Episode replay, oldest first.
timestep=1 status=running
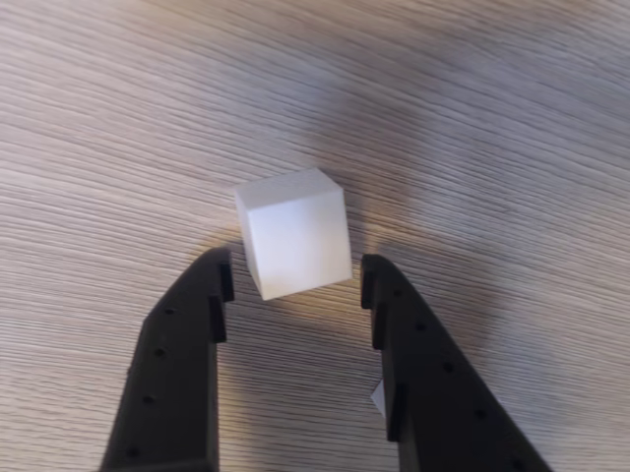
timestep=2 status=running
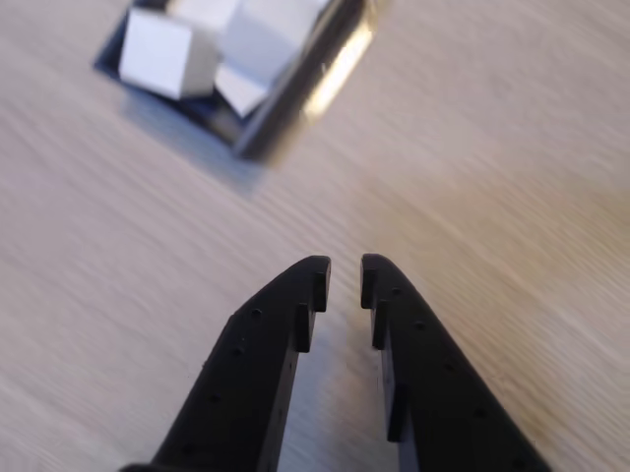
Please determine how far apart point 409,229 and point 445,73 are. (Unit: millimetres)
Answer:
Around 59 millimeters.
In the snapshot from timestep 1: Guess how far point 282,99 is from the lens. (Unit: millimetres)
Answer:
About 123 millimeters from the camera.
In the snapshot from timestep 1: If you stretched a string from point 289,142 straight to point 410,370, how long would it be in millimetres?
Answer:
About 73 millimeters apart.
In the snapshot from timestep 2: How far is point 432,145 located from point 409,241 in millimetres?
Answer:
My estimate is 36 millimeters.
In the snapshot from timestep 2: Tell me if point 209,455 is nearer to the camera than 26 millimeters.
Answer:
No
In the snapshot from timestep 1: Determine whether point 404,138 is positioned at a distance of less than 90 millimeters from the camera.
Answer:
No
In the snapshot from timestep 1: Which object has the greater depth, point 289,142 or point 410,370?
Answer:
Point 289,142, by depth.
